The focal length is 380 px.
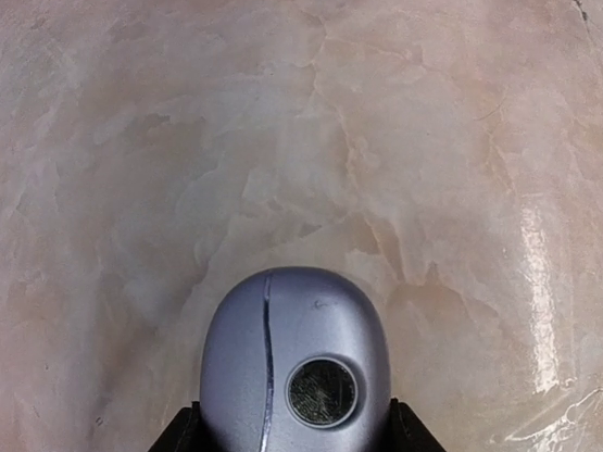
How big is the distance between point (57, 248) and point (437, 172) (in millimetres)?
153

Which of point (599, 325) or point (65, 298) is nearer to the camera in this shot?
point (599, 325)

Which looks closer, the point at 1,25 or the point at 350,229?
the point at 350,229

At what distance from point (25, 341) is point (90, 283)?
4.4 centimetres

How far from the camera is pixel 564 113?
12.2 centimetres

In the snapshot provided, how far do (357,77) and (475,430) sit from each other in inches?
5.14

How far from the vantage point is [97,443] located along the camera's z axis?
107mm

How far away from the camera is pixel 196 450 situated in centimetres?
8.1

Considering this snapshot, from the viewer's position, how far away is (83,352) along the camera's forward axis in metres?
0.121

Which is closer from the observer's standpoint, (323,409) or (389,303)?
(323,409)

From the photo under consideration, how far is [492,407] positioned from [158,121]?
0.539ft

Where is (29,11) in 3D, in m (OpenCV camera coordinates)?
(-0.248, -0.201, 0.253)

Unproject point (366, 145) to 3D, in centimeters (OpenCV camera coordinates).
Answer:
(2.3, -2.8, 13.1)

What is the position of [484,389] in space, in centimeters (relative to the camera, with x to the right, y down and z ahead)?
(5.3, 4.7, 9.5)

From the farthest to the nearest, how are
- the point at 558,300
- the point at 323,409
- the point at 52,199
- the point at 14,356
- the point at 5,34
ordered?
the point at 5,34
the point at 52,199
the point at 14,356
the point at 558,300
the point at 323,409

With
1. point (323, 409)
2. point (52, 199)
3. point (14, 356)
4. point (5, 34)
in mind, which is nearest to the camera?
point (323, 409)

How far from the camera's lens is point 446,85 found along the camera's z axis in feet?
0.443

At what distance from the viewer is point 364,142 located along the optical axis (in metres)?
0.131

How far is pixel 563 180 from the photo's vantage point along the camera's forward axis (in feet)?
0.370

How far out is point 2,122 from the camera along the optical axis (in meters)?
0.188

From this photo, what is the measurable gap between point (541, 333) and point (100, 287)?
15.2 cm

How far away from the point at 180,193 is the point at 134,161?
0.102 feet

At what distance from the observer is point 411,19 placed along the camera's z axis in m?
0.152
